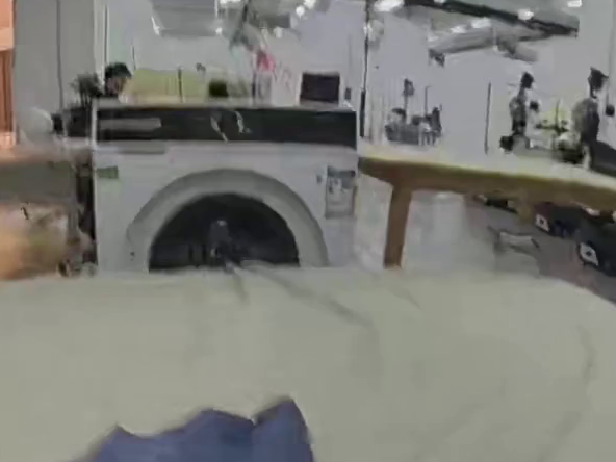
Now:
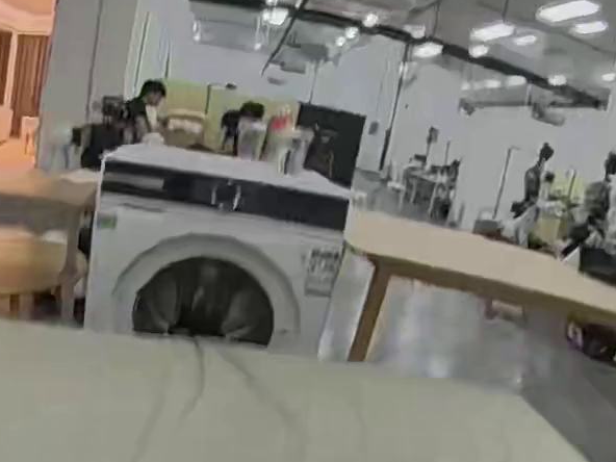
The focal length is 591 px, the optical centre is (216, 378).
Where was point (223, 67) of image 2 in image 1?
[188, 52]
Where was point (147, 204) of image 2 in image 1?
[147, 147]
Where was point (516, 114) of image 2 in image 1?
[487, 56]
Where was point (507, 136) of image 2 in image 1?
[483, 75]
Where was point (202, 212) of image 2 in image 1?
[206, 147]
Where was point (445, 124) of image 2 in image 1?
[419, 75]
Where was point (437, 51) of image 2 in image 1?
[399, 2]
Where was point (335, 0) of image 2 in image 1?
out of view
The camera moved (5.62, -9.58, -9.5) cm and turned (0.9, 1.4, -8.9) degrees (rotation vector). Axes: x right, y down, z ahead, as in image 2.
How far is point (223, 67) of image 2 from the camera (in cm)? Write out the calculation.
Same point in image 1: (188, 52)
Lens distortion: too large to triangulate
Depth by eye ~ 711.1 cm
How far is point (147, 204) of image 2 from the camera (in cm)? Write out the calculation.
Same point in image 1: (147, 147)
Lens distortion: too large to triangulate
Depth by eye ~ 131.0 cm
